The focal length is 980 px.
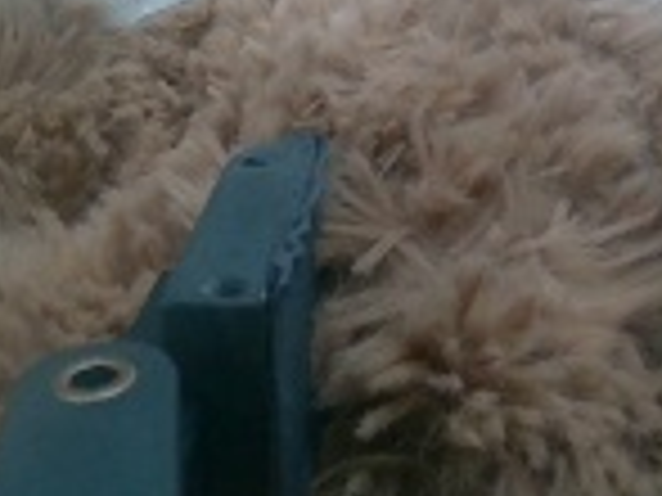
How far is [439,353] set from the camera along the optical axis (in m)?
0.086

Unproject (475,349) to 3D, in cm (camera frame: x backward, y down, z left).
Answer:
(-8.5, 0.9, -1.3)

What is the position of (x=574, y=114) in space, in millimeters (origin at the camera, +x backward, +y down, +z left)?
(-103, -14, -26)

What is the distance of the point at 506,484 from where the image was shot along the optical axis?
8.2cm

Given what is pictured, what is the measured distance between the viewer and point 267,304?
75 millimetres

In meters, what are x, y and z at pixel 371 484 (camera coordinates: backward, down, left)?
(-0.086, 0.020, -0.004)

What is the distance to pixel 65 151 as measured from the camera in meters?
0.144

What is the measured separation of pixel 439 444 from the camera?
3.32 inches

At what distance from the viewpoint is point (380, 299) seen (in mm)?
90

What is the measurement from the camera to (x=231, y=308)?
0.075m

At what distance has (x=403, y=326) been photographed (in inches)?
3.45

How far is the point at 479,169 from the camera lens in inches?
3.76
